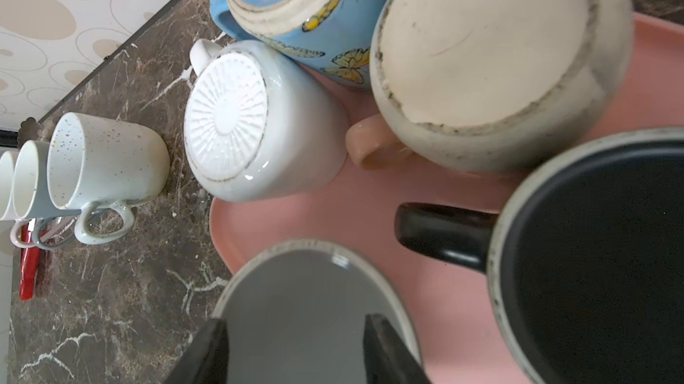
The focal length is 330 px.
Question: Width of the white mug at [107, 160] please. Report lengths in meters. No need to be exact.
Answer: Best guess: 0.12 meters.

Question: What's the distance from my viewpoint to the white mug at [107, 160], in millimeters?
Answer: Maybe 313 millimeters.

